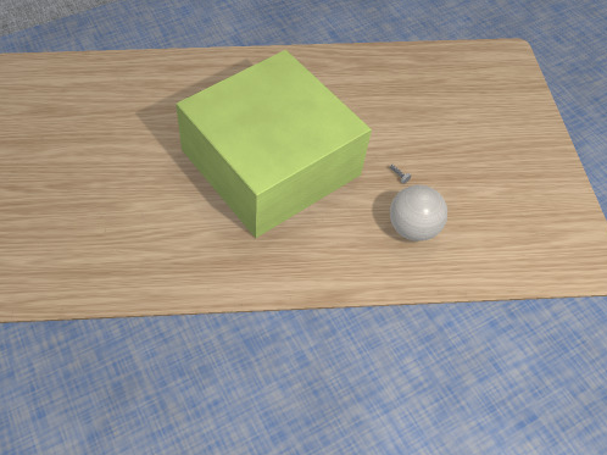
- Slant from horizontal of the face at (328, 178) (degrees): 90
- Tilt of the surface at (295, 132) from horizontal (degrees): 0
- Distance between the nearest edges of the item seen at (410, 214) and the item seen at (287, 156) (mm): 42
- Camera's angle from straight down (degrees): 33
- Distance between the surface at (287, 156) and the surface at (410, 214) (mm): 100
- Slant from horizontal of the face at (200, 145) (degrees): 90
